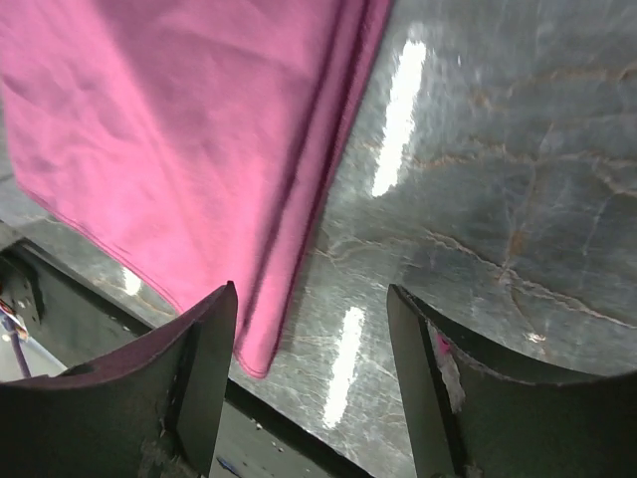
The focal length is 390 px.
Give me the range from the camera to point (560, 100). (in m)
0.108
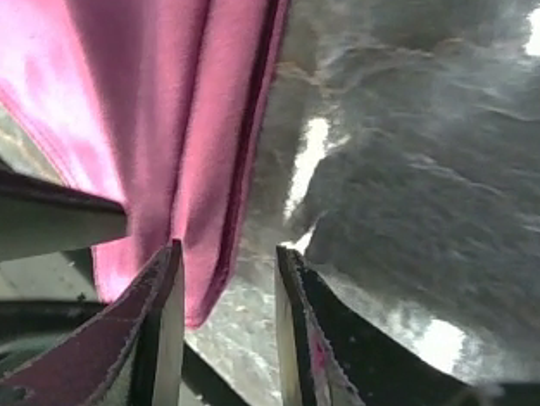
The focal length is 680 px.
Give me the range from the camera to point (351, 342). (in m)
0.093
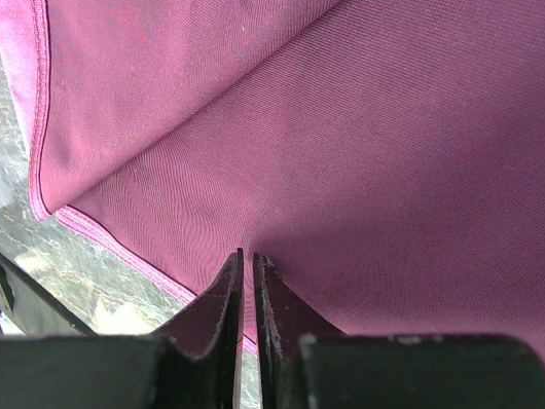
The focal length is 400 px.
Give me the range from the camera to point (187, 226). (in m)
0.168
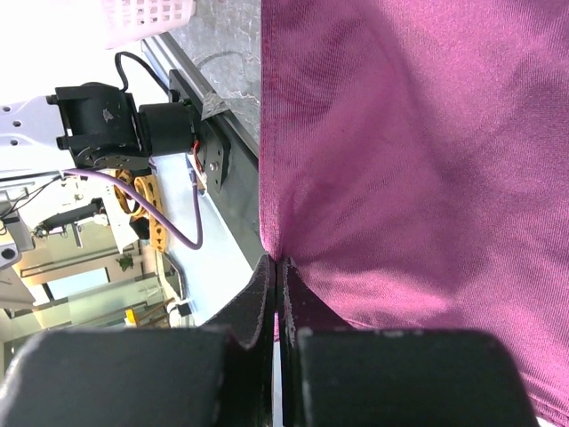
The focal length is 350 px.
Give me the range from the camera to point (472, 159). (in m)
0.137
